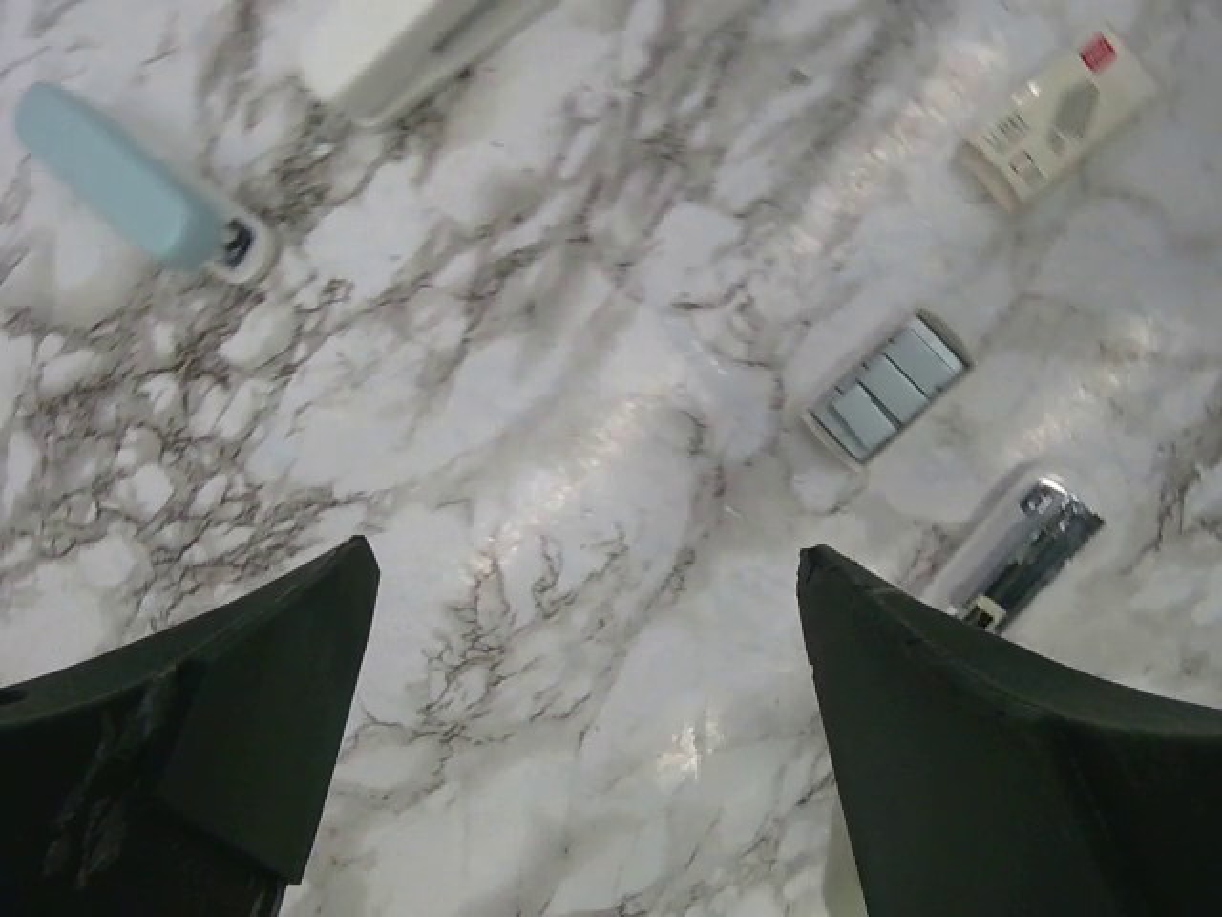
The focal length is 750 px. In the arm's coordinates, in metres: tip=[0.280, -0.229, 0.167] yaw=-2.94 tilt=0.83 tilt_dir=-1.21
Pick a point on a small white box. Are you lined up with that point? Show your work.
Small white box: pixel (1089, 94)
Spot straight below the gripper: (668, 492)
Gap right in the picture: about 0.142 m
Gap up in the picture: about 0.134 m
Picture right, in the arm's axes = (cos(yaw), sin(yaw)) = (cos(-2.94), sin(-2.94)) = (-0.980, -0.200)
Picture up, in the arm's axes = (-sin(yaw), cos(yaw)) = (0.200, -0.980)
Move = gap right * picture right + gap up * picture up = 0.142 * (-0.980, -0.200) + 0.134 * (0.200, -0.980) = (-0.112, -0.160) m
New position = tip + move = (0.280, -0.229) + (-0.112, -0.160) = (0.168, -0.389) m
Distance to move = sqrt((-0.112)^2 + (-0.160)^2) = 0.195 m
Lined up (within 0.02 m)? 0.195 >= 0.02, so no
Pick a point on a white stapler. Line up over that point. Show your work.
White stapler: pixel (379, 56)
Spot straight below the gripper: (668, 492)
Gap right in the picture: about -0.096 m
Gap up in the picture: about 0.157 m
Picture right, in the arm's axes = (cos(yaw), sin(yaw)) = (cos(-2.94), sin(-2.94)) = (-0.980, -0.200)
Picture up, in the arm's axes = (-sin(yaw), cos(yaw)) = (0.200, -0.980)
Move = gap right * picture right + gap up * picture up = -0.096 * (-0.980, -0.200) + 0.157 * (0.200, -0.980) = (0.125, -0.135) m
New position = tip + move = (0.280, -0.229) + (0.125, -0.135) = (0.405, -0.364) m
Distance to move = sqrt(0.125^2 + (-0.135)^2) = 0.184 m
Lined up already (within 0.02 m)? 0.184 >= 0.02, so no
